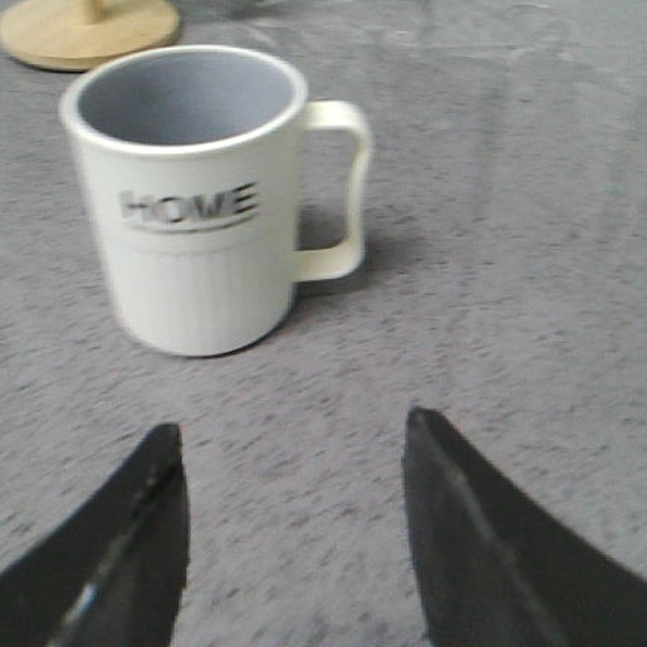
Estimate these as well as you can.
How wide must the gripper open to fit around the cup seen at (184, 133)? Roughly is fine. Say it as you would aloud.

Eleven centimetres

What's the camera depth reading for the cup seen at (184, 133)? Roughly is fine. Say it as you would aloud.

Thirty-one centimetres

